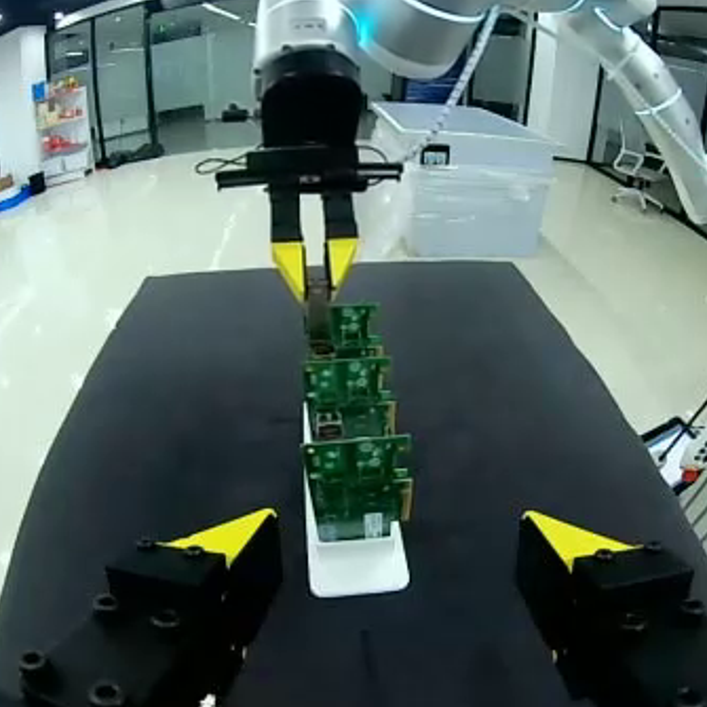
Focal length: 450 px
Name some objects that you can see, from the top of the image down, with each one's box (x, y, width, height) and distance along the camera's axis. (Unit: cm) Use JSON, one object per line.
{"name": "white display shelf", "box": [38, 80, 55, 106], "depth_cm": 408.8}
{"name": "translucent plastic storage box", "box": [374, 103, 181, 154], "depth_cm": 246.1}
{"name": "white office chair", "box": [610, 120, 59, 91], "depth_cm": 427.5}
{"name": "green circuit board", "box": [310, 304, 72, 55], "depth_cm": 38.3}
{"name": "green circuit board", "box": [304, 357, 86, 52], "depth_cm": 32.4}
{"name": "green circuit board", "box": [310, 399, 87, 42], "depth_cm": 34.7}
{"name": "green circuit board", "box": [304, 435, 108, 107], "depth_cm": 28.2}

